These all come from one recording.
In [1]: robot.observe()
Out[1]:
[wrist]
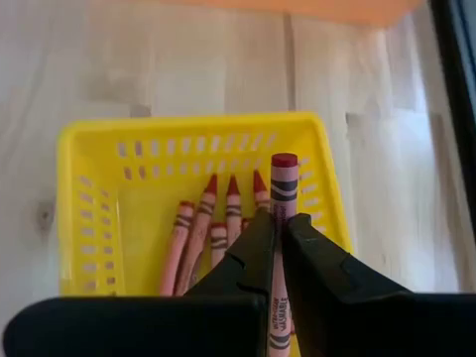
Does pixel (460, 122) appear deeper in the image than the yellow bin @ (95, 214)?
yes
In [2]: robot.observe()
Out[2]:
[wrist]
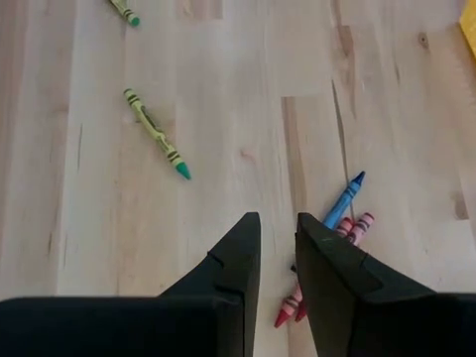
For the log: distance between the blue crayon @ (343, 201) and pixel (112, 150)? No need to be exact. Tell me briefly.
About 18 cm.
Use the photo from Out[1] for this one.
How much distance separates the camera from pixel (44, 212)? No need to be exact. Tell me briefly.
Estimated at 17 cm.
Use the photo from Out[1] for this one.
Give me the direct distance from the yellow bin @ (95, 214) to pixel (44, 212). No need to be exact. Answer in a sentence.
I get 5 cm.
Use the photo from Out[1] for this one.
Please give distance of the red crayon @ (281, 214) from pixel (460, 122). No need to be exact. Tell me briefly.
~22 cm
